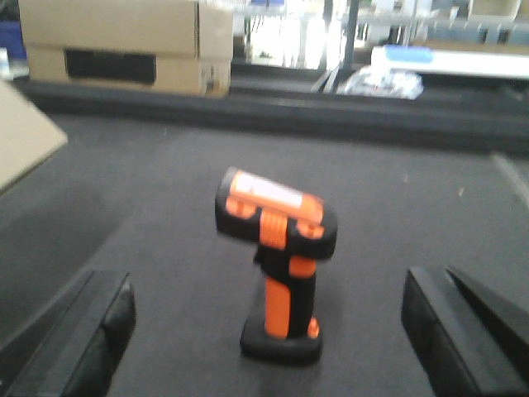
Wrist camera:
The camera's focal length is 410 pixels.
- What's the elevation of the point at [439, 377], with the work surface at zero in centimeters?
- 25.8 cm.
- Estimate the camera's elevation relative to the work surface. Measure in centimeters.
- 33.4 cm.
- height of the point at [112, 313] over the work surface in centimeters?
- 26.5 cm.
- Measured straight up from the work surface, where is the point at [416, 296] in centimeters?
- 26.4 cm.
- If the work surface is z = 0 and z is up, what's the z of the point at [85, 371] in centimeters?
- 26.7 cm.
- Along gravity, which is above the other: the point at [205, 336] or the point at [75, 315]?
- The point at [75, 315].
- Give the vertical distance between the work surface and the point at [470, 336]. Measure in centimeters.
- 26.9 cm.
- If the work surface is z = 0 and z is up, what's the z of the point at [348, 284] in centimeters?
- 0.0 cm.
